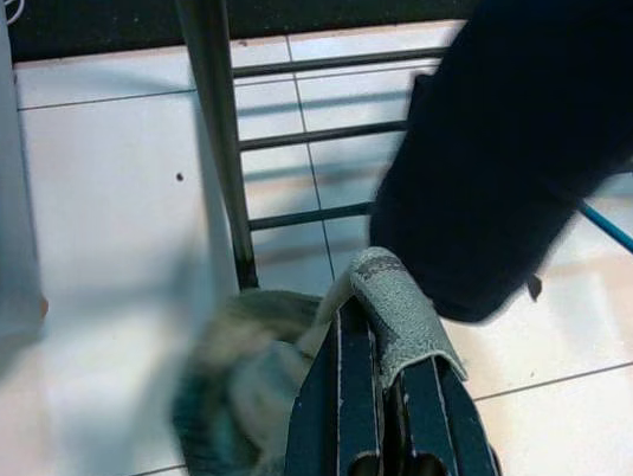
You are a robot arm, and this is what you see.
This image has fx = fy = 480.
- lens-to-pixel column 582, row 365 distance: 27.4 inches
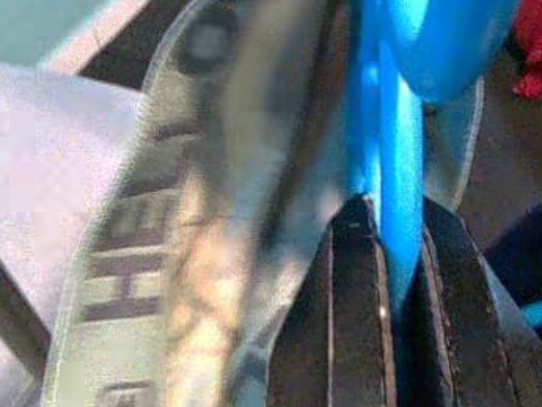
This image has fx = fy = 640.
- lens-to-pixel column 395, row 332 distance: 3.2 inches
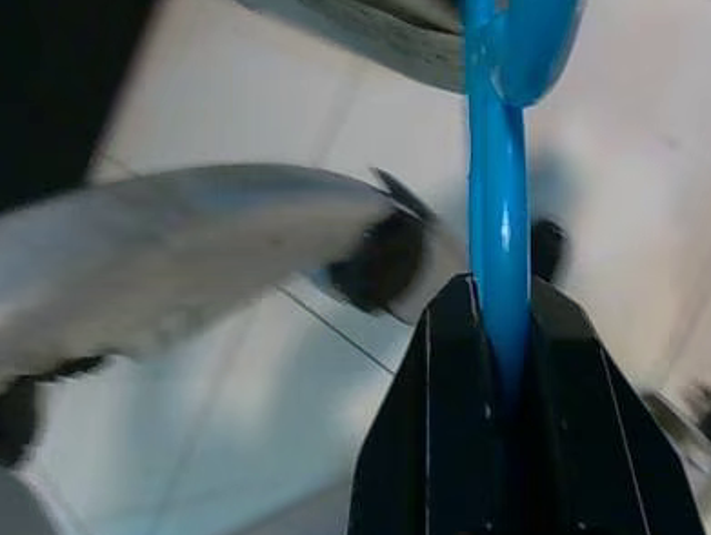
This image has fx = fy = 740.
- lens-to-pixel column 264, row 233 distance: 17.0 inches
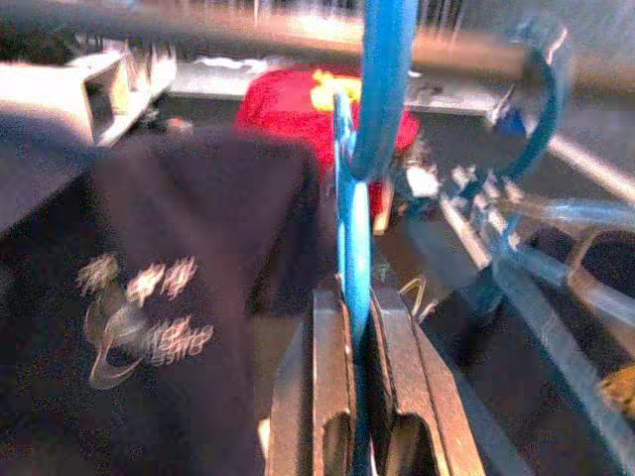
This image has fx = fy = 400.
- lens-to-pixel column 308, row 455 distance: 2.4 inches
